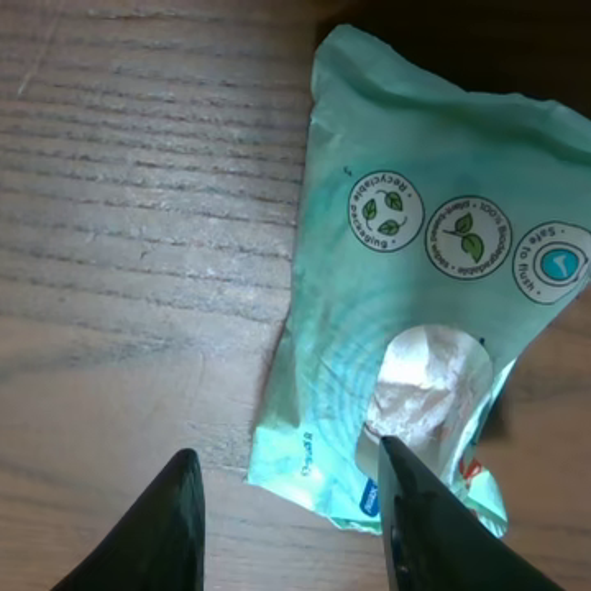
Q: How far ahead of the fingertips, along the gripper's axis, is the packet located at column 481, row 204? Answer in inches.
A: 0.8 in more.
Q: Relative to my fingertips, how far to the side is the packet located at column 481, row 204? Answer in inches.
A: 1.4 in right or so.
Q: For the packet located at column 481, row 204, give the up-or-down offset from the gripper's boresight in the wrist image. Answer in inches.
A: Estimate: 1.8 in up.
